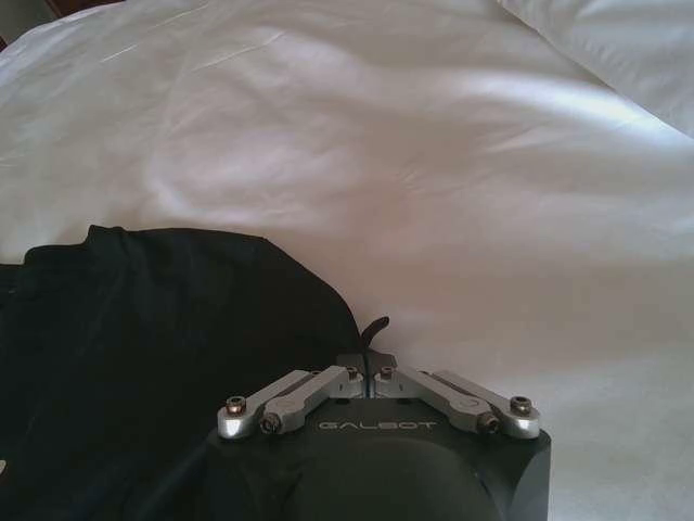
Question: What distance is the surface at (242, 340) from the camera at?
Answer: Somewhere near 26.6 cm.

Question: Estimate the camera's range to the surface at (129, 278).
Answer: 32.5 cm.

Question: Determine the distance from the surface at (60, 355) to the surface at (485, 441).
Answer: Roughly 30.5 cm.

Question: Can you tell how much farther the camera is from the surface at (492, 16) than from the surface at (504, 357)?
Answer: The surface at (492, 16) is 21.9 cm farther back.

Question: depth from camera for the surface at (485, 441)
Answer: About 11.3 cm.

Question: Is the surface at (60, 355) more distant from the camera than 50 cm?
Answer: no

